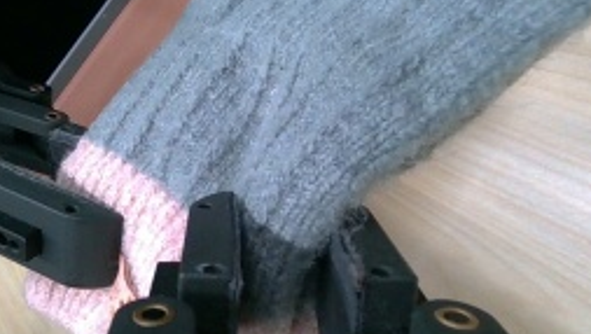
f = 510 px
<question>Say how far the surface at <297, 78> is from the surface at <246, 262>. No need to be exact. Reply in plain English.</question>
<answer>From the surface at <297, 78> to the surface at <246, 262> it is 0.04 metres.</answer>
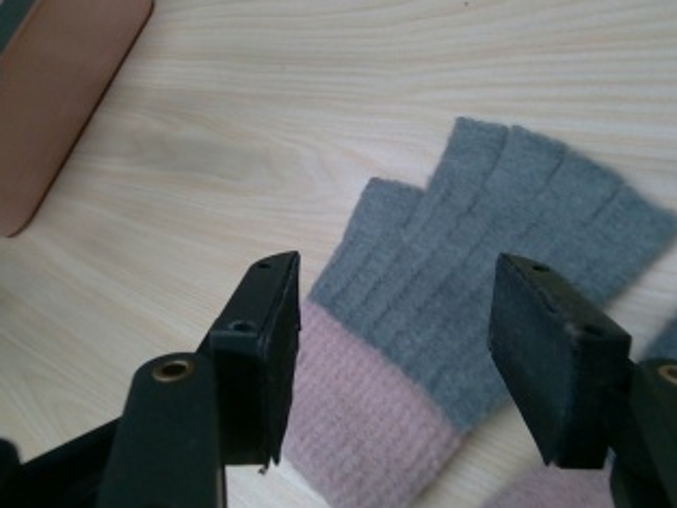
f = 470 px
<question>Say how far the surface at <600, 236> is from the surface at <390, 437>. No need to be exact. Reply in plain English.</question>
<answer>From the surface at <600, 236> to the surface at <390, 437> it is 0.10 metres.</answer>
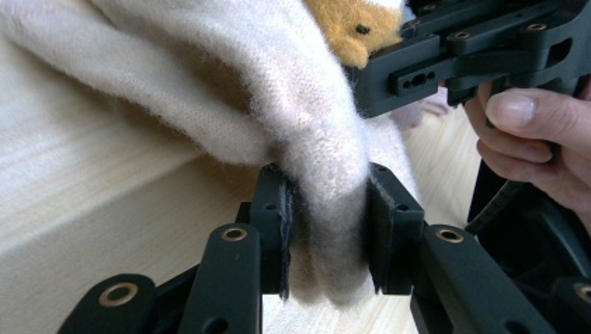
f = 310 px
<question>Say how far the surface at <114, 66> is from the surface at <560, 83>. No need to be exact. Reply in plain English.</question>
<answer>From the surface at <114, 66> to the surface at <560, 83> it is 0.19 metres.</answer>
